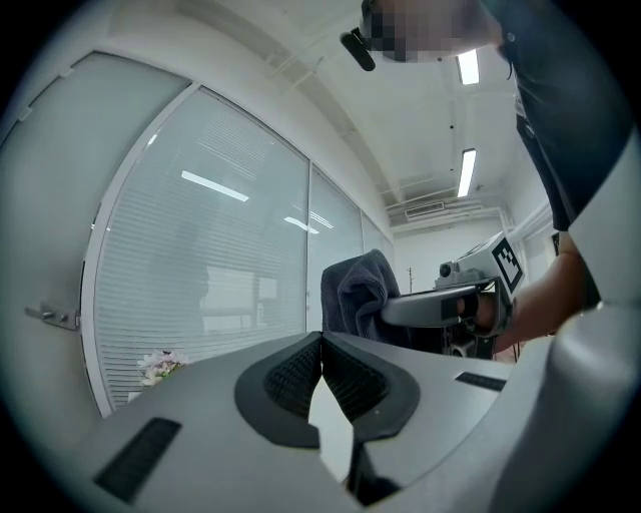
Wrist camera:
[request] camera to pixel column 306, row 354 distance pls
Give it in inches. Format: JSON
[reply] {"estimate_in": 3.3}
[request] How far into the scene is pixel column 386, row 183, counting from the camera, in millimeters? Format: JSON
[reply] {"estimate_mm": 2736}
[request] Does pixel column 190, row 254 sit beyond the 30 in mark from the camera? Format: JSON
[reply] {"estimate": false}
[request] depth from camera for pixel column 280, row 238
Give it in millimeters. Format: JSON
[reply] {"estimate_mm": 888}
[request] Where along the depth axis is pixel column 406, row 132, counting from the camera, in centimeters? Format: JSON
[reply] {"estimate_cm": 167.8}
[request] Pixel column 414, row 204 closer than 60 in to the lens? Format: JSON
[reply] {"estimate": false}
